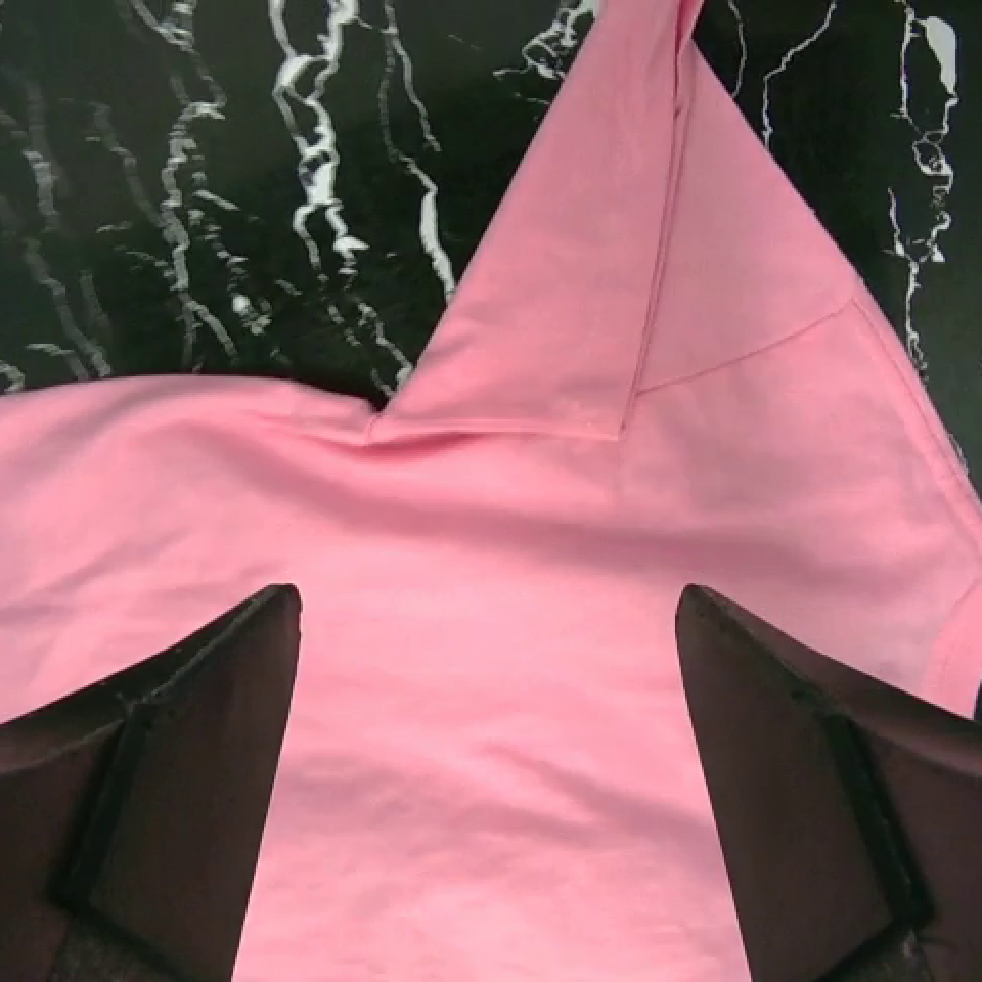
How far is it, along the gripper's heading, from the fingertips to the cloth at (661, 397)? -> roughly 16.4 cm
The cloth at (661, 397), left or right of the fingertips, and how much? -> right by 7.1 cm
